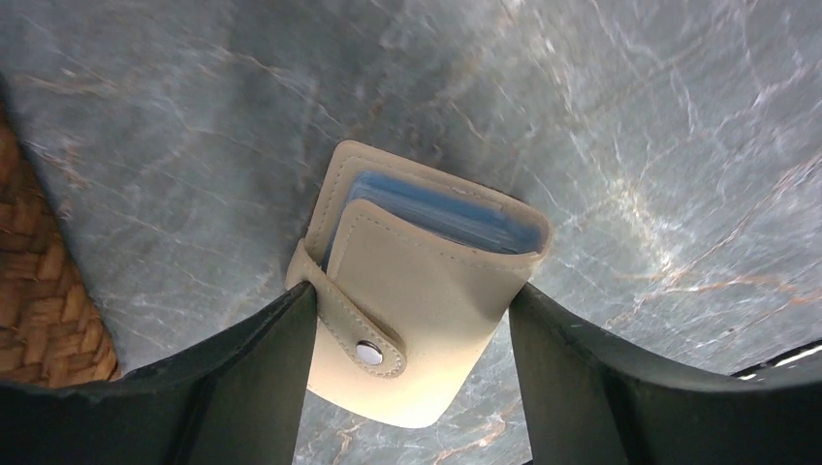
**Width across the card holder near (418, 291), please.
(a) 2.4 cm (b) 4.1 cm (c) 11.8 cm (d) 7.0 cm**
(d) 7.0 cm

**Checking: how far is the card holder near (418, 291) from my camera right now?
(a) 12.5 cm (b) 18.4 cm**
(a) 12.5 cm

